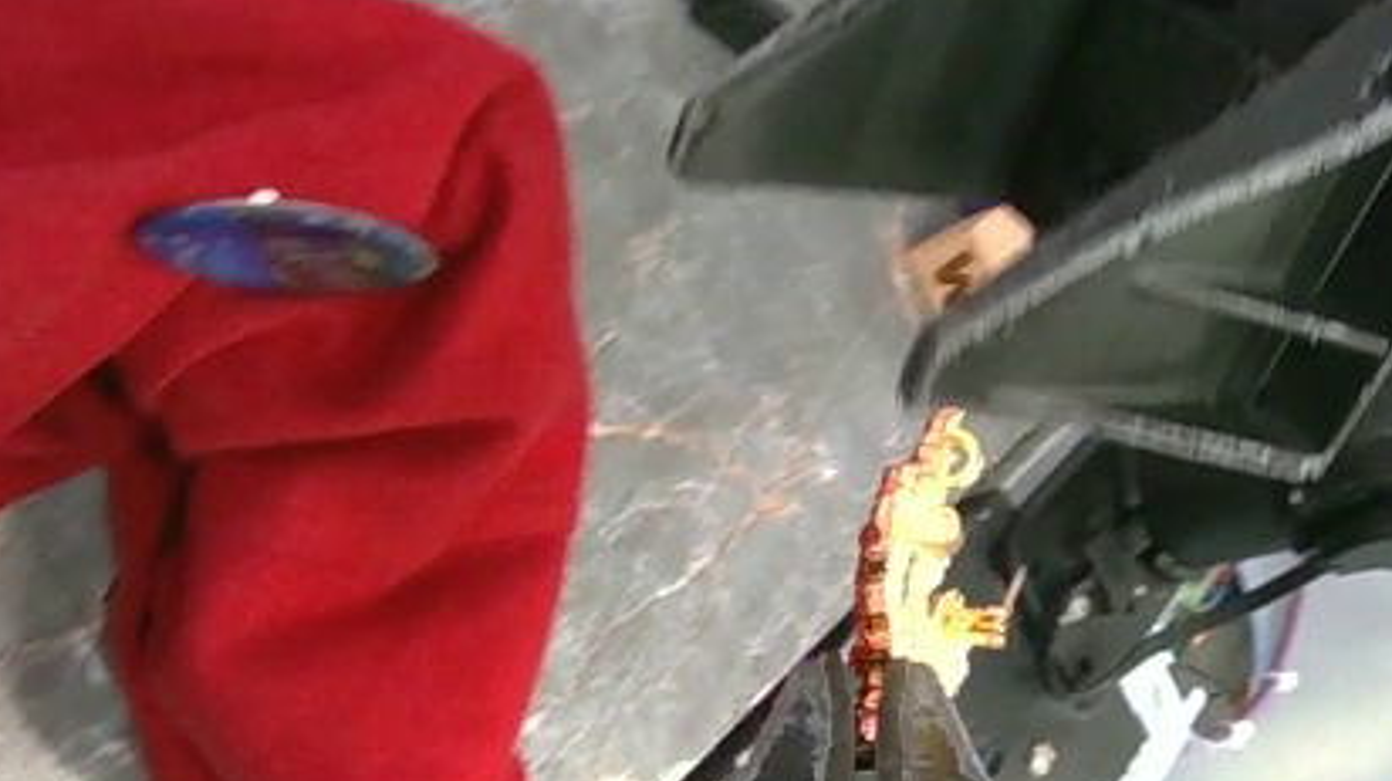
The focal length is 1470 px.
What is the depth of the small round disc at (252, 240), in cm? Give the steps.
Real size ≈ 4.2 cm
Opposite edges: (133, 234), (433, 251)
Apparent size = √((433 - 133)² + (251 - 234)²) = 300 px
Distance = focal length · real size / apparent size = 1470 · 4.2 / 300 = 20.6 cm
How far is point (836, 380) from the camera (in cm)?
45.2
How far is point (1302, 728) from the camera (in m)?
0.64
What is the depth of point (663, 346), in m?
0.40
